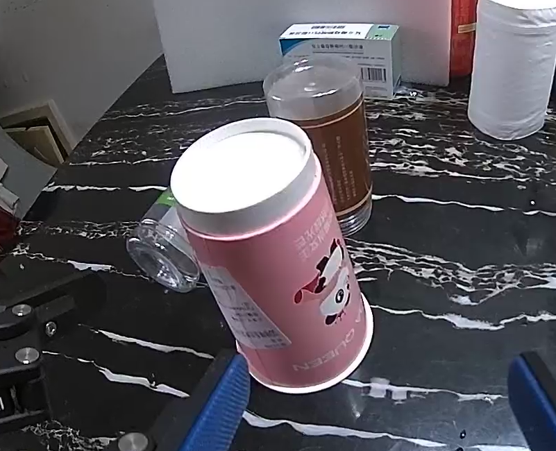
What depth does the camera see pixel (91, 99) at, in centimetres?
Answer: Pixel (91, 99) is at a depth of 91.7 centimetres.
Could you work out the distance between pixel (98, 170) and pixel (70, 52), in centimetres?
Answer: Between pixel (98, 170) and pixel (70, 52), the distance is 55.7 centimetres.
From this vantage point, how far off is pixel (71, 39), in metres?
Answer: In camera coordinates, pixel (71, 39) has a depth of 0.804 metres.
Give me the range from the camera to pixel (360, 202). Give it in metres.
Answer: Pixel (360, 202) has a depth from the camera of 0.294 metres.
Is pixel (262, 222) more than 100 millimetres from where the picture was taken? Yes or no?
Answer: Yes
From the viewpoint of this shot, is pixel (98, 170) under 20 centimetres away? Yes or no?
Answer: No
